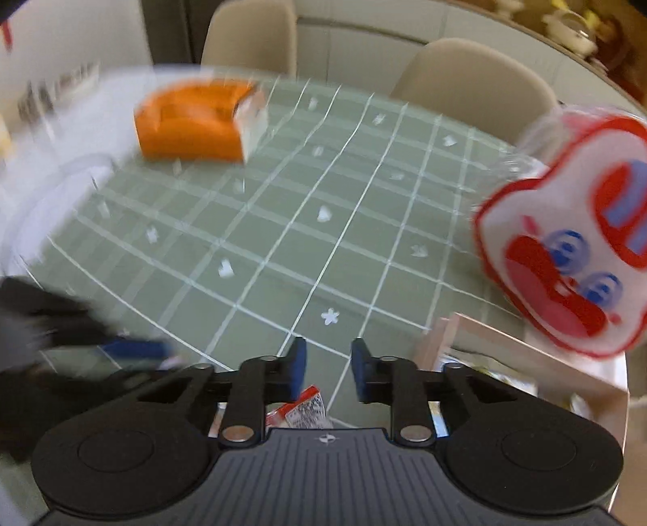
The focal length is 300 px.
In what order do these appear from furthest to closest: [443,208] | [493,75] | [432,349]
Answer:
[493,75] > [443,208] > [432,349]

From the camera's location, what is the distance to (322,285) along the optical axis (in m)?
0.254

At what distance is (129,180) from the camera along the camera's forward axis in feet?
1.041

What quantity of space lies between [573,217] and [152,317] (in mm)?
341

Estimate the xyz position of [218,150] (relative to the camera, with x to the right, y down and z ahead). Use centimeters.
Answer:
(-12.5, -14.3, 31.7)

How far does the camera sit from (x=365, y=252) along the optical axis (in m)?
0.274

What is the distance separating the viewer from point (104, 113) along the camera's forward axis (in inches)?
17.67

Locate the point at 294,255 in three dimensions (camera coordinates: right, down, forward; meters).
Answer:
(-0.028, -0.016, 0.268)

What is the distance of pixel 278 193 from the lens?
0.307 metres

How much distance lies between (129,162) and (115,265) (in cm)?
18.1

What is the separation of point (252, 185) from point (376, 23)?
3.241ft

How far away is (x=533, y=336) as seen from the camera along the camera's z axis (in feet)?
0.762

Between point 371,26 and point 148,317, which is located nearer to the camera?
point 148,317

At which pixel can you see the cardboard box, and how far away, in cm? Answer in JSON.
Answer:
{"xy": [485, 347], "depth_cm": 17.4}

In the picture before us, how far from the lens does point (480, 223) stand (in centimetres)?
23.2

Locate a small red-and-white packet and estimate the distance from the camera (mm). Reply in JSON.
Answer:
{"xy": [303, 410], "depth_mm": 198}

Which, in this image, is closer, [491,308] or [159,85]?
[491,308]

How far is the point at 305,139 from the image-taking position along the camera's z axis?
0.360 metres

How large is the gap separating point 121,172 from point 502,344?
1.511ft
